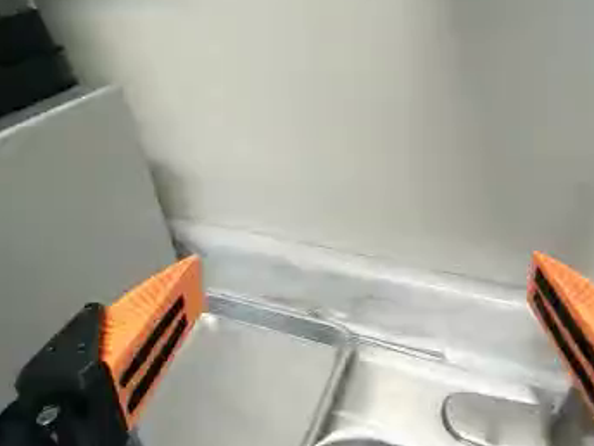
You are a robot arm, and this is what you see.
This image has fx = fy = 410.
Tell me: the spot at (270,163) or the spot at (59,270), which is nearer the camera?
Comparing the spot at (270,163) with the spot at (59,270), the nearer to the camera is the spot at (59,270).
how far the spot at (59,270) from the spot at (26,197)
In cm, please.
The actual distance between the spot at (59,270) and the spot at (26,197) is close to 7.7 centimetres.
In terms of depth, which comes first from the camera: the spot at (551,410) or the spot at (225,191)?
The spot at (551,410) and the spot at (225,191) differ in depth, and the closer of them is the spot at (551,410).
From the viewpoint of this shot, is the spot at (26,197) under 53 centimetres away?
yes
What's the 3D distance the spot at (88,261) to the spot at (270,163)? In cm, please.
The straight-line distance between the spot at (88,261) and the spot at (270,163) is 20.4 centimetres.
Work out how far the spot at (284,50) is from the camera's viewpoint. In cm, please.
The distance between the lens and the spot at (284,50) is 40.1 centimetres.
